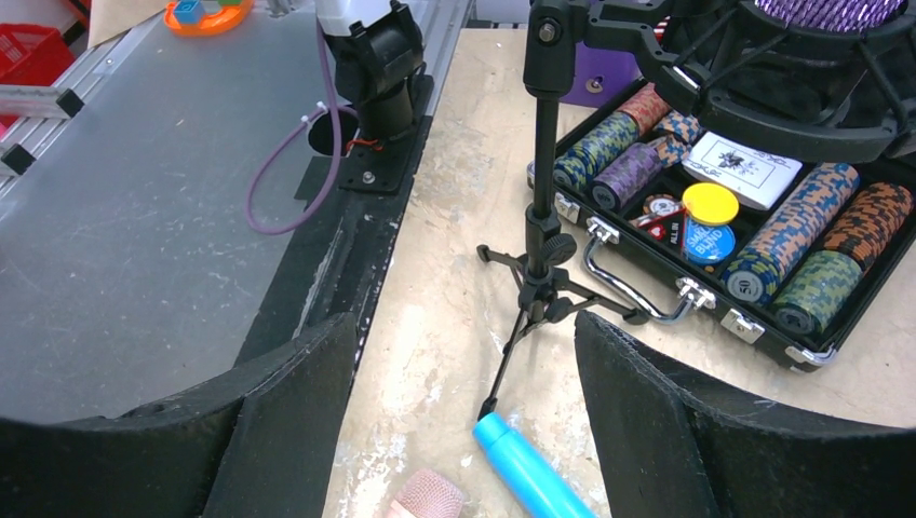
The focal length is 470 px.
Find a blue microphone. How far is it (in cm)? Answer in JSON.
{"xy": [529, 471], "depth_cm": 32.8}
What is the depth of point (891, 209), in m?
0.39
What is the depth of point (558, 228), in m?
0.28
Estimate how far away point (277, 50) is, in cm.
68.2
